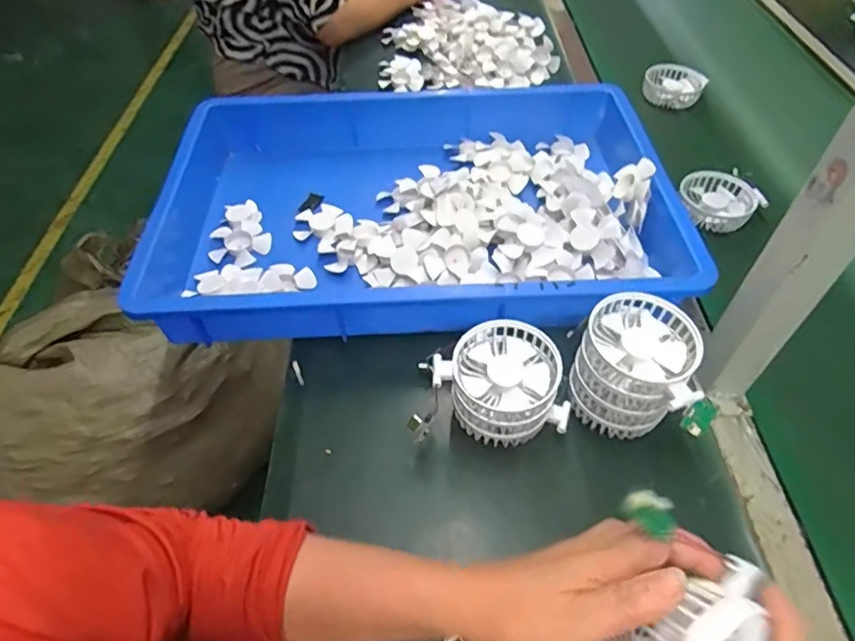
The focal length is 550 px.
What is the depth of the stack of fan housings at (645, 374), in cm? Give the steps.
Edges: (636, 291), (636, 438)
True size ~ 12.8 cm
Size in the image = 438 - 291 = 147 px
Depth = focal length * true size / size in the image = 550 * 12.8 / 147 = 47.9 cm
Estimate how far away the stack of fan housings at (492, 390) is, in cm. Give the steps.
Edges: (432, 379), (562, 379)
True size ~ 11.5 cm
Size in the image = 562 - 432 = 130 px
Depth = focal length * true size / size in the image = 550 * 11.5 / 130 = 48.7 cm
